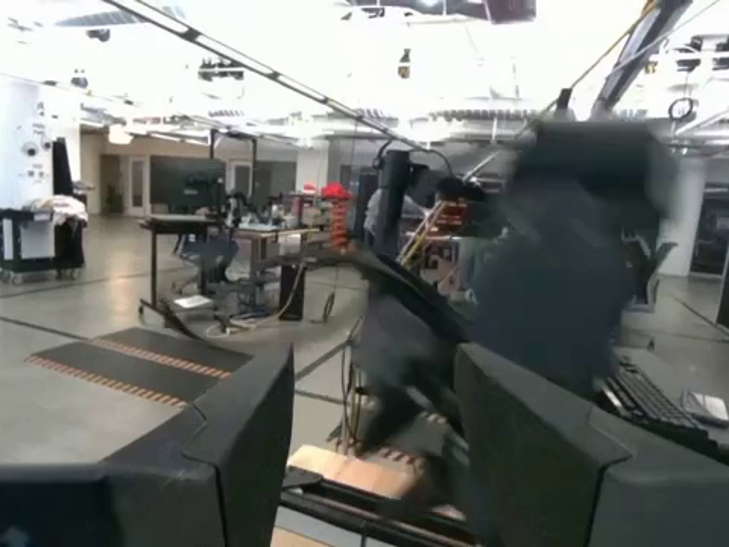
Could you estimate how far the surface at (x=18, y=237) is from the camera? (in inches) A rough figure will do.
Around 193 in.
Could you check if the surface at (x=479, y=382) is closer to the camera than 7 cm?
No.
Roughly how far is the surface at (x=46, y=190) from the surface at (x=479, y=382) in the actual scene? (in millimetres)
Around 6048 mm.
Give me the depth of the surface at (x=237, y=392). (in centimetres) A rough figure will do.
Around 8 cm.
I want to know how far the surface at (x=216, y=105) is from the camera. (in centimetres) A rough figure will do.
Around 536 cm.
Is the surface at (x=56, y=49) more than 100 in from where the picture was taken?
Yes.
